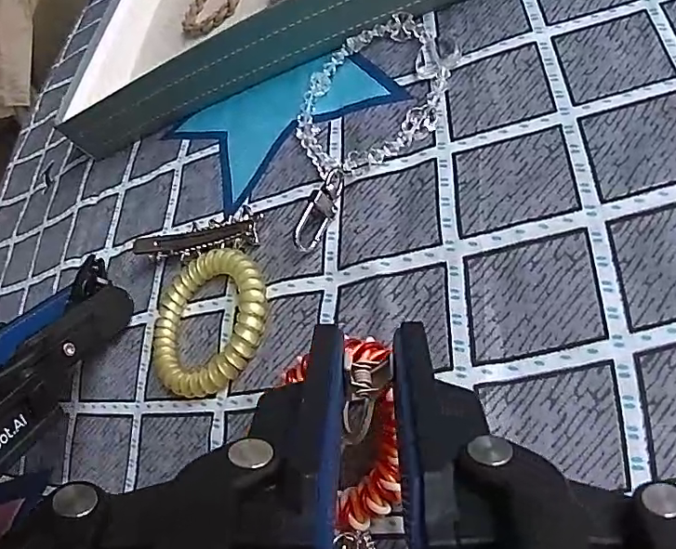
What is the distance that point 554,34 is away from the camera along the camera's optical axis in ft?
0.59

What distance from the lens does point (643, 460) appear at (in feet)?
0.38

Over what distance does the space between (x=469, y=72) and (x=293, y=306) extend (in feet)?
0.34

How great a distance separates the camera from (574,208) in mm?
151

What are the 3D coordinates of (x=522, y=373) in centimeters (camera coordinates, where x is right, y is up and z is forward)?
(4.7, -2.7, 14.2)

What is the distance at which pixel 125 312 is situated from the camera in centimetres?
22.5

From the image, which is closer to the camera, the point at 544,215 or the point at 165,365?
the point at 544,215

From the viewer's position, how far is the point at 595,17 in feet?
0.57

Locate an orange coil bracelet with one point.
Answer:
(375,494)

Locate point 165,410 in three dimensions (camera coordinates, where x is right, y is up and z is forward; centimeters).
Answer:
(-6.4, -5.1, 20.2)

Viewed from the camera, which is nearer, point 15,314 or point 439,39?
point 439,39

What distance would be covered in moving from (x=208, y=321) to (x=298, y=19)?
5.06 inches

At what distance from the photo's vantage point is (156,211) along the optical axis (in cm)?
25.6

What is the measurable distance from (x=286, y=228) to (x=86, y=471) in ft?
0.43

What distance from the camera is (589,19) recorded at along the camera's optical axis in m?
0.17

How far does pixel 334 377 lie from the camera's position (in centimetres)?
10.1

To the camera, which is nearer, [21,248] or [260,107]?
[260,107]

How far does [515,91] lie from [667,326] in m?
0.10
